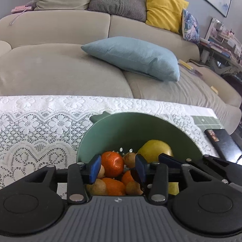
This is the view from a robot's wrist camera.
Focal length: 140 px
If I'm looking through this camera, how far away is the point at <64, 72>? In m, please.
The depth is 0.451 m.
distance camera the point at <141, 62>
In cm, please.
That's 54.5 cm.
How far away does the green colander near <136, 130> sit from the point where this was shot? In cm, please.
Looks like 25.1 cm.
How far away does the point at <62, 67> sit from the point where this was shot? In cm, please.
Maybe 47.2 cm.
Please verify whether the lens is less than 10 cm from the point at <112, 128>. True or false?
false
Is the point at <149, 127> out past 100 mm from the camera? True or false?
true
